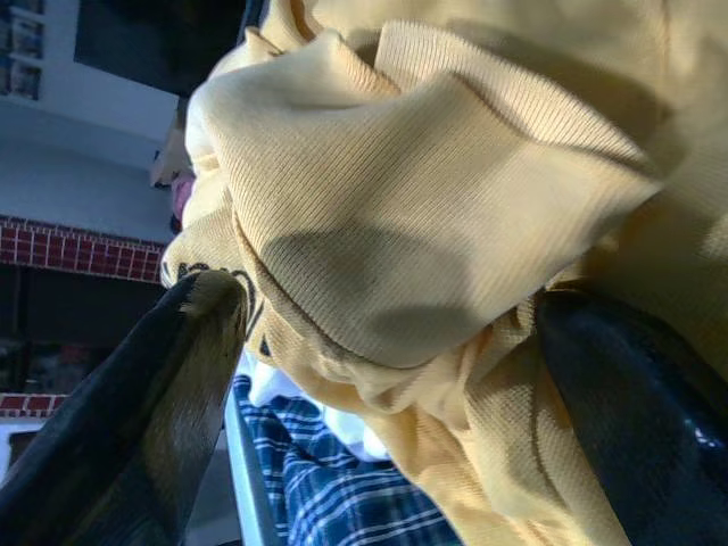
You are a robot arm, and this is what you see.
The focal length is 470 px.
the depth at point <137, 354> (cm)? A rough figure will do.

Approximately 7 cm

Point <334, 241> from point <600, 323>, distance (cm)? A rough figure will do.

Approximately 5 cm

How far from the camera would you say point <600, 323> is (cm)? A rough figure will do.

Approximately 8 cm

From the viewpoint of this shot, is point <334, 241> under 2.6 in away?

No

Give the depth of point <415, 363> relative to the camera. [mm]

Approximately 99 mm

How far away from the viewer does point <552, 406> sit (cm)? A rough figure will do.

Approximately 10 cm

